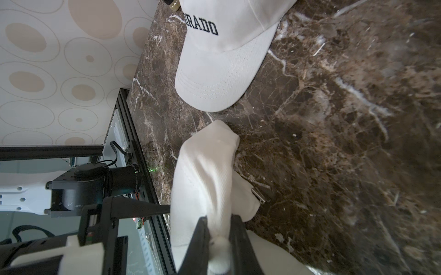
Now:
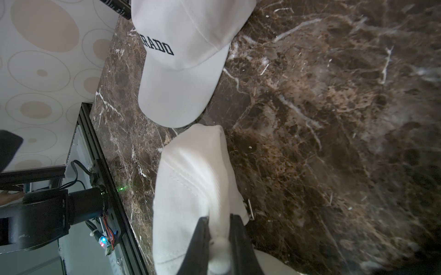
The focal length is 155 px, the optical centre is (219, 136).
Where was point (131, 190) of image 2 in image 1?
[162, 171]
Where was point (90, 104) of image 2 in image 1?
[127, 90]
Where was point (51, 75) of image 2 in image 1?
[97, 61]
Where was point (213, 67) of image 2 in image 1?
[257, 48]
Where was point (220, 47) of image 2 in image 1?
[268, 26]
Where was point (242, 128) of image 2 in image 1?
[286, 114]
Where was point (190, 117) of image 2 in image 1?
[227, 102]
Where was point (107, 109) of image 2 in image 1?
[143, 94]
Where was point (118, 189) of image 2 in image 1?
[150, 170]
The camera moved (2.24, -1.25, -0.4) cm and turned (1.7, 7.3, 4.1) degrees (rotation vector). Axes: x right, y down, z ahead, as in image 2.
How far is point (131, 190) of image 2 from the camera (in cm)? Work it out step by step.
Match in image 1: (162, 171)
Lens distortion: small
Without the rotation = (162, 171) rotated by (-1.7, -7.3, -4.1) degrees = (141, 183)
Disparity in x = 141 - 131 = 10 px
Pixels from centre = 141 - 219 = -78 px
Depth = (focal length * move right - pixels from centre * move ahead) / disparity = (155 * 2.24 - (-78) * (-0.4)) / 10 = (347.2 - 31.2) / 10 = 316 / 10 = 31.6 cm
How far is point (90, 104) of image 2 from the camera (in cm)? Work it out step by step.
Match in image 1: (127, 90)
Lens distortion: small
Without the rotation = (127, 90) rotated by (-1.7, -7.3, -4.1) degrees = (96, 99)
Disparity in x = 96 - 90 = 6 px, too small to triangulate
Depth by eye: about 50.9 cm
